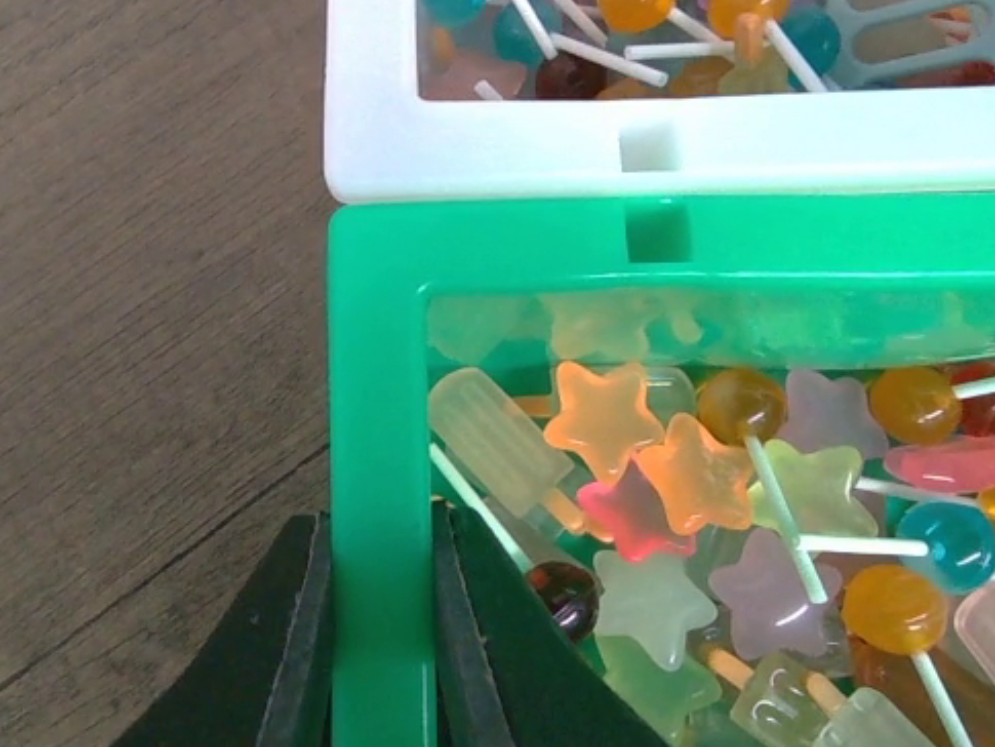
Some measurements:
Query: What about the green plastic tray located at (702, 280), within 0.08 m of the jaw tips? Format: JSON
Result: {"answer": true}
